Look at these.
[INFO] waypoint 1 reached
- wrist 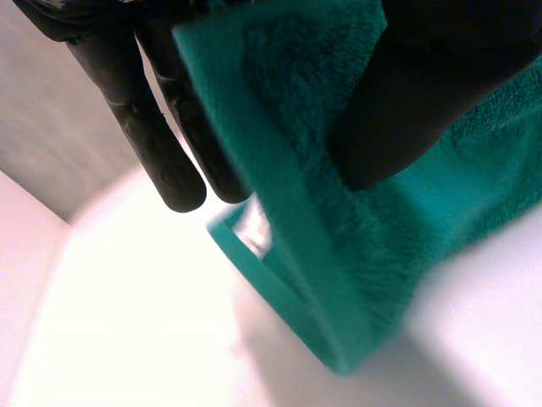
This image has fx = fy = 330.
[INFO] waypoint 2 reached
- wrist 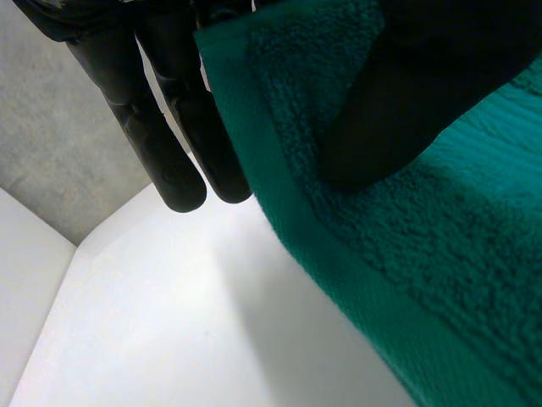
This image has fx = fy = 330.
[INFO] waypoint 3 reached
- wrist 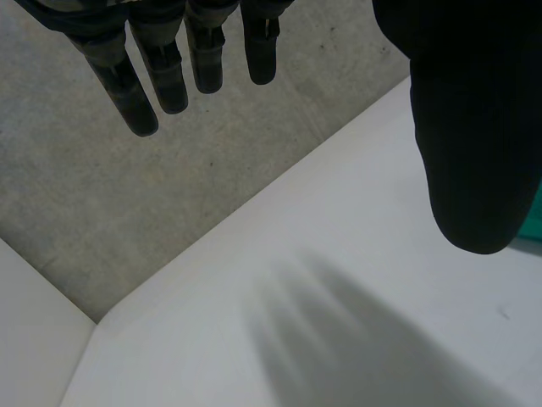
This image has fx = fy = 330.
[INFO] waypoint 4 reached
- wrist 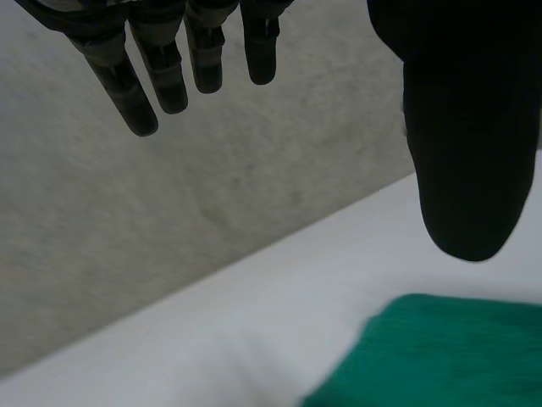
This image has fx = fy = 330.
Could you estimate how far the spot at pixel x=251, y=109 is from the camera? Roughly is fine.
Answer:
677 mm
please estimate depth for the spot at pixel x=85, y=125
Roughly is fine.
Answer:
556 mm
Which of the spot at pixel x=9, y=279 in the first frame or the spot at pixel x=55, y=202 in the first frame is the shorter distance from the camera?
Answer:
the spot at pixel x=9, y=279 in the first frame
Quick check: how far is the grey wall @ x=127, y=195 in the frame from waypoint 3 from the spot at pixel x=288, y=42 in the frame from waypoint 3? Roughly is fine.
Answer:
414 mm
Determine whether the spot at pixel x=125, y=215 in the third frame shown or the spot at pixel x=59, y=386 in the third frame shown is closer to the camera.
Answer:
the spot at pixel x=59, y=386 in the third frame shown
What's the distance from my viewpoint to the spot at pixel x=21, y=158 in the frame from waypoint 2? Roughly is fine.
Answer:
527 mm
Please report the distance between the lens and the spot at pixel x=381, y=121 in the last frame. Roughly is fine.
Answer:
816 mm
